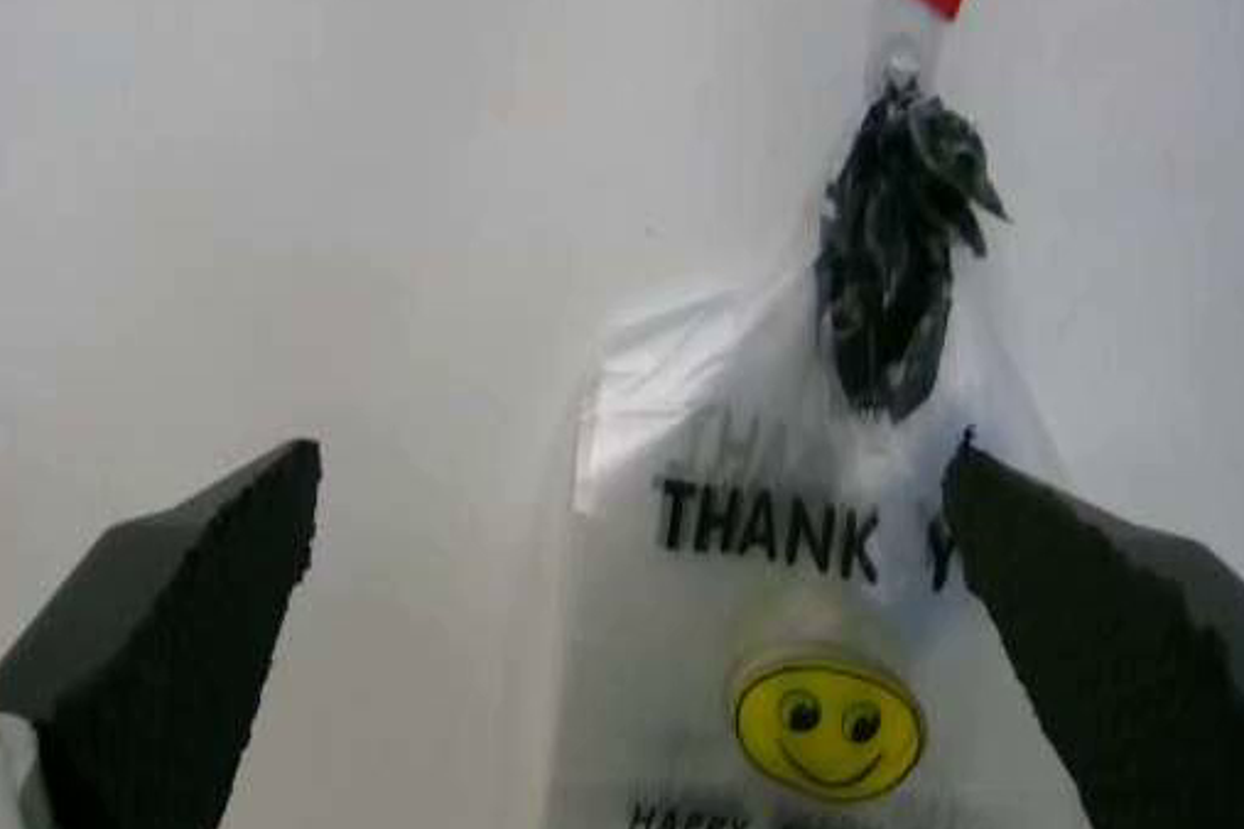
Tell me the actual length of the yellow smiley at <830, 727>. Give it in metres. Round it.
Answer:
Around 0.11 m long.
